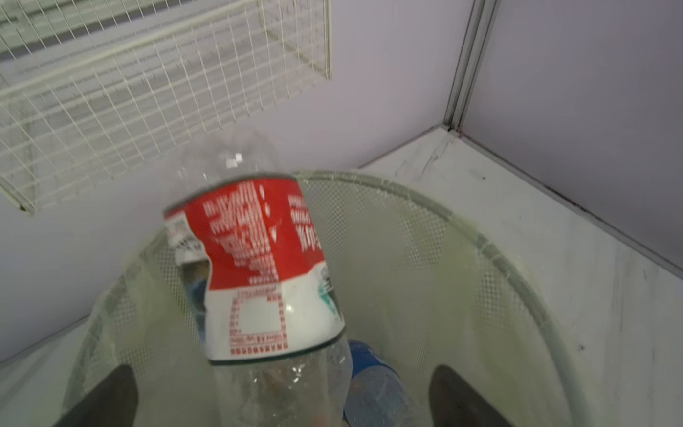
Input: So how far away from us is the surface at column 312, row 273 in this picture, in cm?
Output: About 15 centimetres.
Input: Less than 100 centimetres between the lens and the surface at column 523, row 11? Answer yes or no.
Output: Yes.
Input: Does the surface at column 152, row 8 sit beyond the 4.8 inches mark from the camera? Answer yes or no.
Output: Yes.
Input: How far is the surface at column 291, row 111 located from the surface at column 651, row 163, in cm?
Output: About 54 centimetres.
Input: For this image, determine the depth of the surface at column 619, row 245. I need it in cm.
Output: About 59 centimetres.
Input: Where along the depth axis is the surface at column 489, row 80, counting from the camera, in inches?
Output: About 28 inches.
